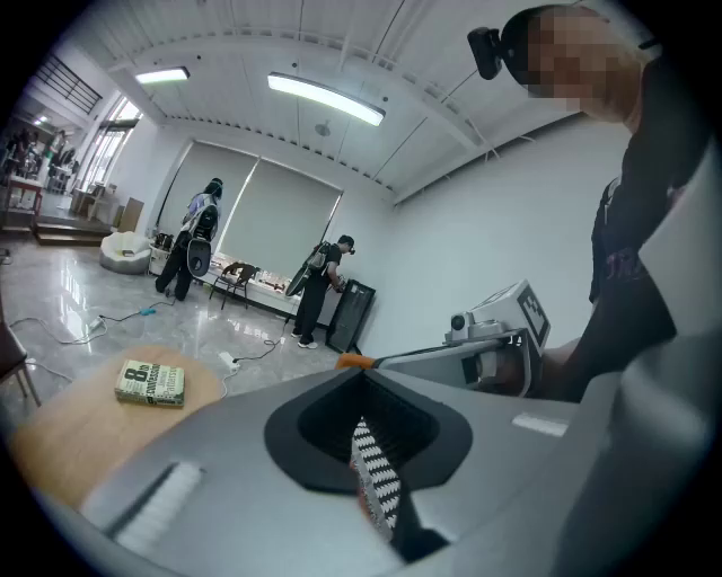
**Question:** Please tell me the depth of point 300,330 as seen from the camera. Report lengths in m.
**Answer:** 2.35 metres

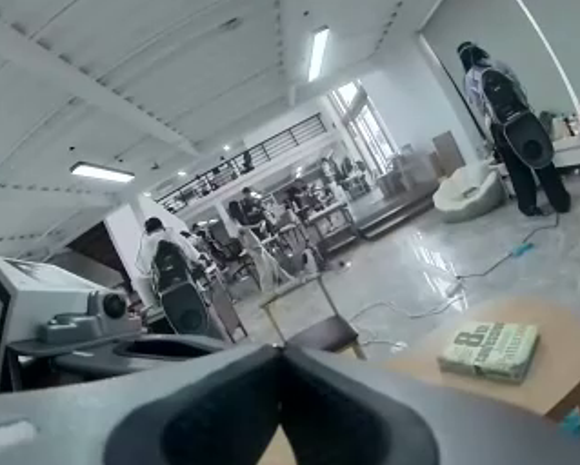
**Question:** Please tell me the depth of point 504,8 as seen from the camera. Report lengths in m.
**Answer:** 1.92 metres

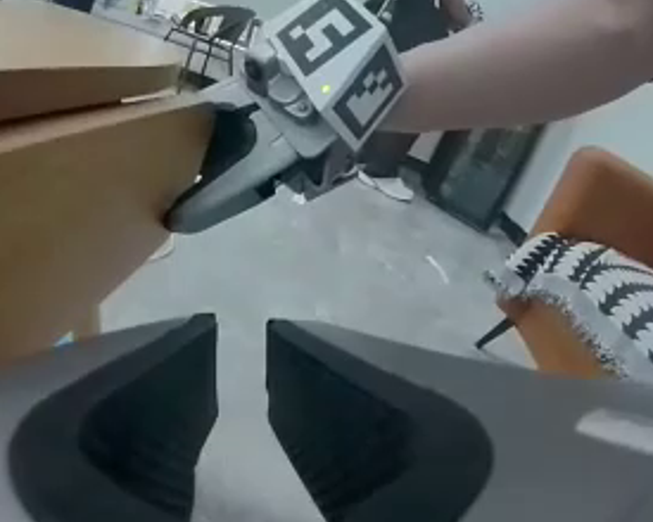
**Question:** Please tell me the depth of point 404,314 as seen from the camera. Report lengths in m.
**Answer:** 0.96 metres

